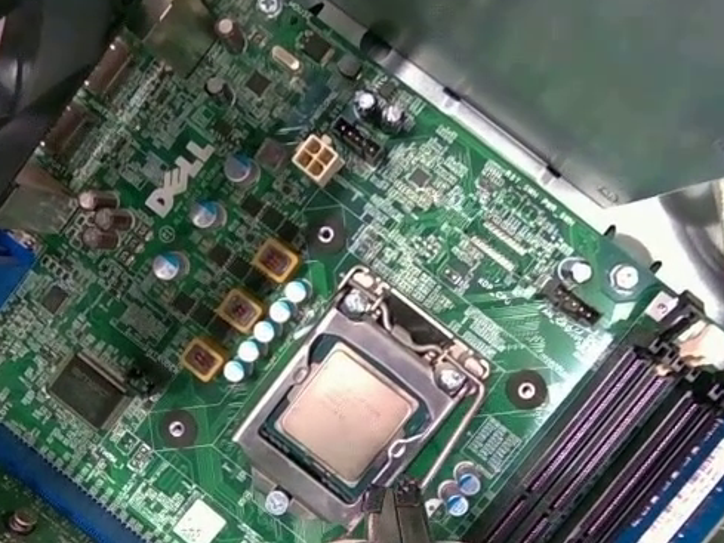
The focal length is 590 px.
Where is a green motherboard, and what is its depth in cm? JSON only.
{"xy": [153, 302], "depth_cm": 17.9}
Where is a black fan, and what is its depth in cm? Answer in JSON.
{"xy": [0, 24], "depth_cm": 11.9}
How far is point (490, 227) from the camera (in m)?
0.174
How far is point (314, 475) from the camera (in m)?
0.174
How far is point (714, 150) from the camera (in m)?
0.109
